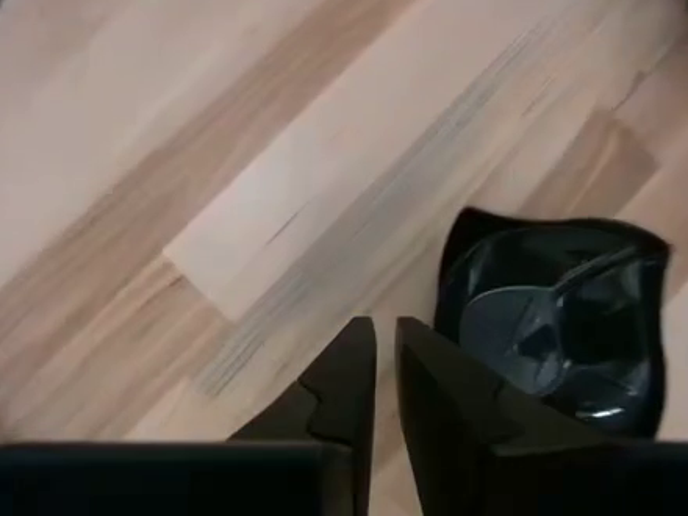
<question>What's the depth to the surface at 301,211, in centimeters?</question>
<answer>Roughly 21.1 cm from the viewpoint.</answer>
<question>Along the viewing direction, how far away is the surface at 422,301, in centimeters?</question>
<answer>21.3 cm from the camera.</answer>
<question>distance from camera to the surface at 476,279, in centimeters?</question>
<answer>Depth: 17.4 cm.</answer>
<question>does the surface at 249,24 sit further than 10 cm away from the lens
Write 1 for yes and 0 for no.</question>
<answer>1</answer>
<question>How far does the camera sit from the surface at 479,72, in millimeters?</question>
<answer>The surface at 479,72 sits about 220 mm away.</answer>
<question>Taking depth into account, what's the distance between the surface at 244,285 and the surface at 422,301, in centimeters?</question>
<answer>Close to 7.4 cm.</answer>
